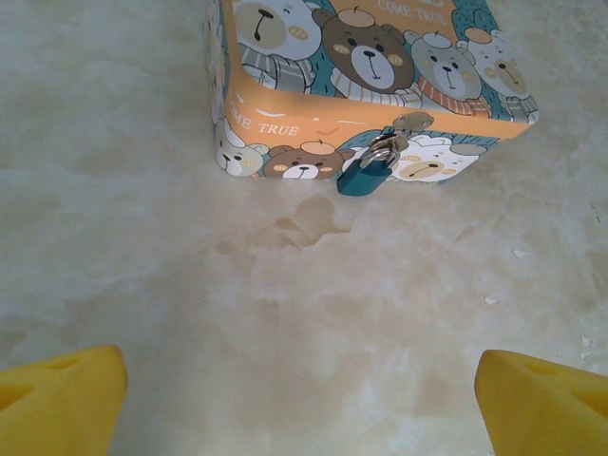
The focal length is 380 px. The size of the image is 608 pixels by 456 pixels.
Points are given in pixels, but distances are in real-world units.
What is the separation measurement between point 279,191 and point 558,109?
32.3cm

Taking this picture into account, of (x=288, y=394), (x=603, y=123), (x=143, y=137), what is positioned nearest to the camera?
(x=288, y=394)

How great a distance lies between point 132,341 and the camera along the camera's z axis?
0.160 m

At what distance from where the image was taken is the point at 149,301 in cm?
16.9

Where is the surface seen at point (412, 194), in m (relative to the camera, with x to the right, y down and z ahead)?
(0.078, -0.025, 0.252)

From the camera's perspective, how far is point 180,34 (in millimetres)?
236

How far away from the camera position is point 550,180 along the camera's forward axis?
1.036 ft

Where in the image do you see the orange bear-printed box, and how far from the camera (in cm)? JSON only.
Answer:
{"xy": [285, 128], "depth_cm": 17.4}

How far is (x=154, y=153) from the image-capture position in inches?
7.80

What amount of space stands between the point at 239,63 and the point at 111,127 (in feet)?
0.296

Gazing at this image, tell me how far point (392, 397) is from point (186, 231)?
5.32 inches

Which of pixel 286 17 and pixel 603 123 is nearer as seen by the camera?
pixel 286 17

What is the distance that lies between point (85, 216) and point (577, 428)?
0.617 ft

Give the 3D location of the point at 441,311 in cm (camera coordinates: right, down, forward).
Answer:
(8.6, 4.8, 22.3)

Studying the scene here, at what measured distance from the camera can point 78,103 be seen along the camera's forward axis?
194 mm

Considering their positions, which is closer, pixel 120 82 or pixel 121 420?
pixel 121 420

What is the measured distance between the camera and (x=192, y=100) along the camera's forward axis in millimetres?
220

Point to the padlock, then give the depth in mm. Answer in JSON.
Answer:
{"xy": [366, 172], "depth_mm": 213}

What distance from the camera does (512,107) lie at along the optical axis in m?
0.202
